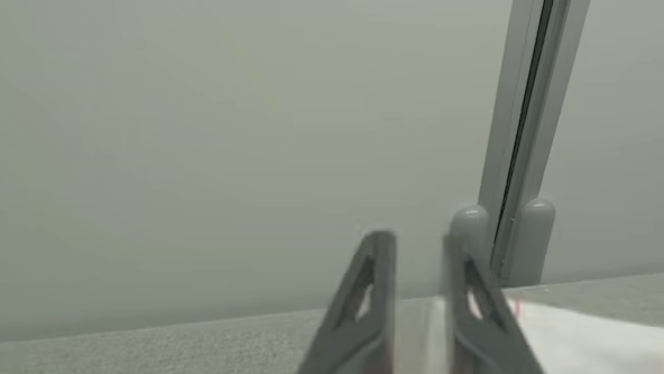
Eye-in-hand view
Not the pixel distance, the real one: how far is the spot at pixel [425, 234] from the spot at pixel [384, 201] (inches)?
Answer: about 2.3 in
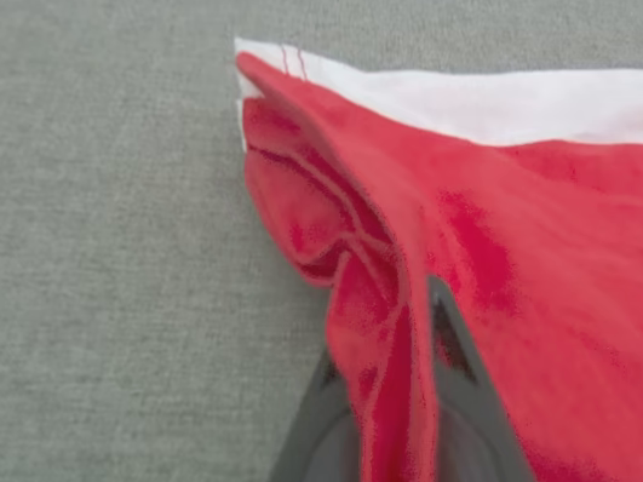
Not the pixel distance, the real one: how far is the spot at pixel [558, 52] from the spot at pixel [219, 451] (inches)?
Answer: about 7.1 in
